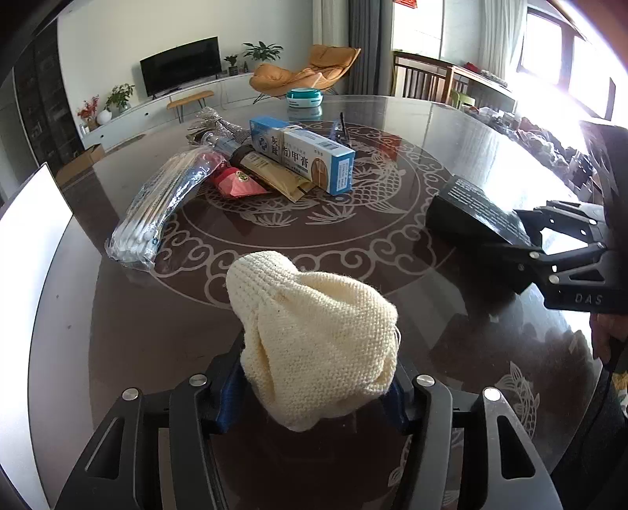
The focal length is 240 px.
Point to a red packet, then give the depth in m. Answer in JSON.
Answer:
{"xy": [236, 183], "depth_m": 0.181}

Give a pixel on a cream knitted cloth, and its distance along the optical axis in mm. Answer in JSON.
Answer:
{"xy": [310, 337], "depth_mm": 85}

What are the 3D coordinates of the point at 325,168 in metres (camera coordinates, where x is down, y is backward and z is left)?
(-0.087, -0.187, -0.015)

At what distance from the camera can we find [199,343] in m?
0.13

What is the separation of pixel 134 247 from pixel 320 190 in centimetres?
16.4

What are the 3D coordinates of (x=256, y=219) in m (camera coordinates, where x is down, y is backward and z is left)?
(-0.043, -0.189, 0.041)

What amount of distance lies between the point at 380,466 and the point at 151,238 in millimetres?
203

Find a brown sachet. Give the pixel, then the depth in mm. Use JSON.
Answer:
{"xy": [271, 175], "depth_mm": 204}

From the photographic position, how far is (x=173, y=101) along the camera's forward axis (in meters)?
1.68

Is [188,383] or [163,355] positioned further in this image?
[163,355]

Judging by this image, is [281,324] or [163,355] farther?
[163,355]

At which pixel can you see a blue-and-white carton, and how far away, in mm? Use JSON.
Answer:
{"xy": [302, 155], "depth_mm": 200}

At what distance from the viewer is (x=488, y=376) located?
107 mm

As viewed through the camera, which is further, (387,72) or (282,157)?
(387,72)

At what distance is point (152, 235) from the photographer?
5.96 inches

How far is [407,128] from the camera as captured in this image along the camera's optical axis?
0.34m

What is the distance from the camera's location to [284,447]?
0.09 metres

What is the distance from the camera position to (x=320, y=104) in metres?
0.42

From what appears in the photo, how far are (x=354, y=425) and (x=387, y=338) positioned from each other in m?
0.06

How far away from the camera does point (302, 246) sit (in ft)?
0.56

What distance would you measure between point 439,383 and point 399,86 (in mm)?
2602
